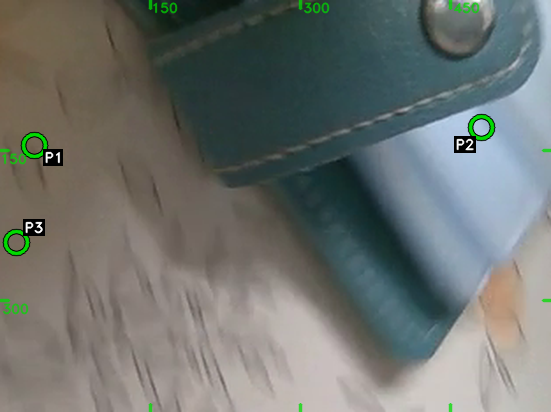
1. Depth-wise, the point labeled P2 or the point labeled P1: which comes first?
The point labeled P1
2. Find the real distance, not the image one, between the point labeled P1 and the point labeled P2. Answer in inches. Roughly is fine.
Roughly 3 inches
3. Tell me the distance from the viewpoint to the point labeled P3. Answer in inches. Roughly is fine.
Roughly 3 inches
